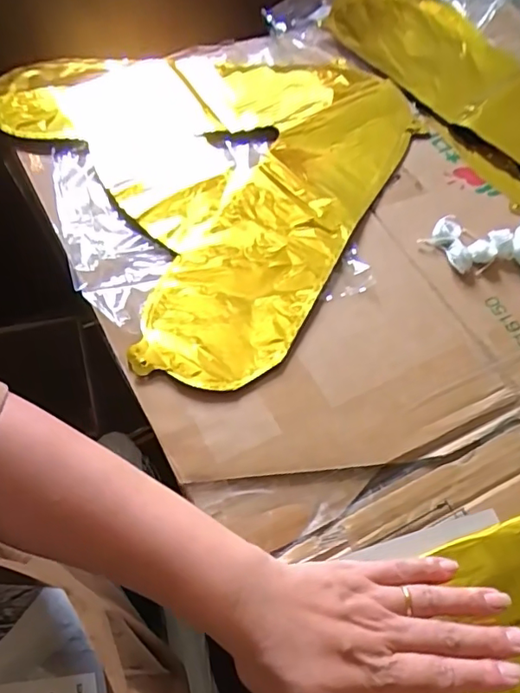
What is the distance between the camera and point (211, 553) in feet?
0.89

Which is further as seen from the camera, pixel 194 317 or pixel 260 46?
pixel 260 46

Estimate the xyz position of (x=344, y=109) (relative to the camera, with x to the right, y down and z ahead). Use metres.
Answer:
(0.079, -0.222, 0.581)

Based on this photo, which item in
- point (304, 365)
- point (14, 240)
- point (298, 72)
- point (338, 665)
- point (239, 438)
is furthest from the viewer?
point (14, 240)

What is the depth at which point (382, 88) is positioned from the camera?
1.973ft

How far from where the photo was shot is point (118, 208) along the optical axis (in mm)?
482

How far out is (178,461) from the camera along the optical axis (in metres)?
0.36

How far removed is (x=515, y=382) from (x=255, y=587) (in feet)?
0.85

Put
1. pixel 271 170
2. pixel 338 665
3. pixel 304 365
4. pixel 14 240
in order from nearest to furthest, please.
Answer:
pixel 338 665 < pixel 304 365 < pixel 271 170 < pixel 14 240

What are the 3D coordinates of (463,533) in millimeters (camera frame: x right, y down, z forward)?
(132, 122, 347)

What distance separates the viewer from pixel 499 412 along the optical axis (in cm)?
40.3

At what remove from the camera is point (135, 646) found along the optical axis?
40.5cm

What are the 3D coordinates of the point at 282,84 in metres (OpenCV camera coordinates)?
(0.020, -0.256, 0.604)

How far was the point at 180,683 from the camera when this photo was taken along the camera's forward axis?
1.360 ft

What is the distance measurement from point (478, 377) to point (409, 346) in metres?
0.06

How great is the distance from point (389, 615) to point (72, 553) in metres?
0.18

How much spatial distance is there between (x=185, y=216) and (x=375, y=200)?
168 millimetres

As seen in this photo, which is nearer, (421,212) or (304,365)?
(304,365)

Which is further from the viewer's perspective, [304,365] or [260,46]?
[260,46]

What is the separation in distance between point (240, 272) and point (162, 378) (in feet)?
0.36

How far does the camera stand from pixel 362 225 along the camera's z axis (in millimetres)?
493

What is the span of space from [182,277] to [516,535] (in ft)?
0.99

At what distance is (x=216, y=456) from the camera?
36.2 cm
